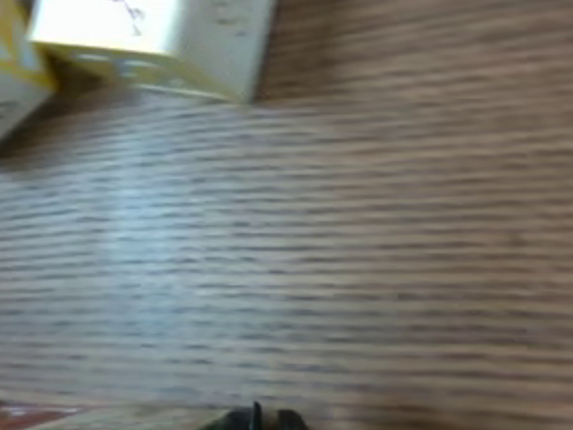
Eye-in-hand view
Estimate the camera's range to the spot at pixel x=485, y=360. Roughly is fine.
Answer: Estimated at 103mm.
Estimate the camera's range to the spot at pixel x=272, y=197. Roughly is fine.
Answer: Estimated at 120mm.
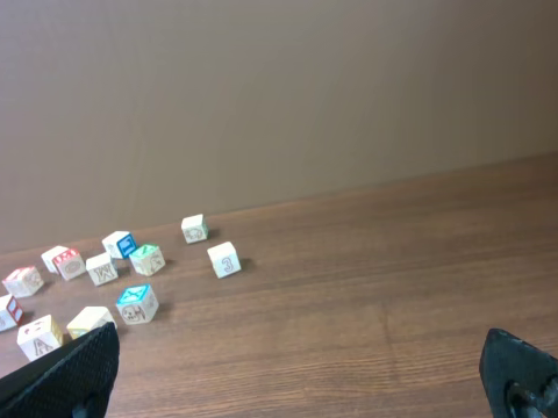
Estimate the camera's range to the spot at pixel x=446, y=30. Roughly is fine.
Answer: Estimated at 517mm.
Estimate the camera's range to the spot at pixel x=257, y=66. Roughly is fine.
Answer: Estimated at 543mm.
